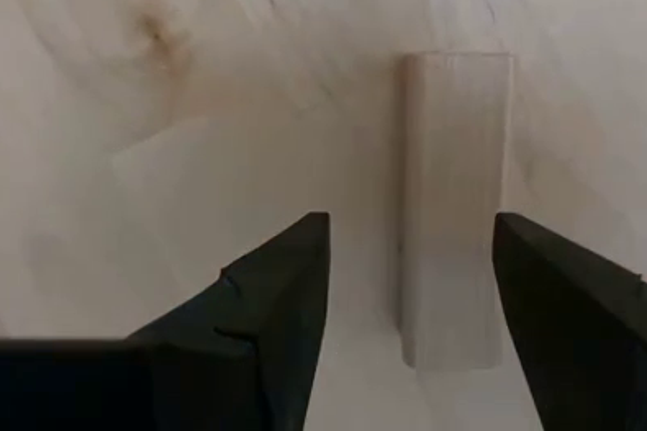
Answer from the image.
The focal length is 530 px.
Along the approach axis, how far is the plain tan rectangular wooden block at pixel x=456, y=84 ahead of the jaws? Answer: Something like 26 millimeters.
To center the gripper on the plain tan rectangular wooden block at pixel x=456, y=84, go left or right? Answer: Right, I think.
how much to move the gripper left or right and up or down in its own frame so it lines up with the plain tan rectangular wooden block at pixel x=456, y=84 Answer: Shift 11 millimeters to the right and 24 millimeters up.
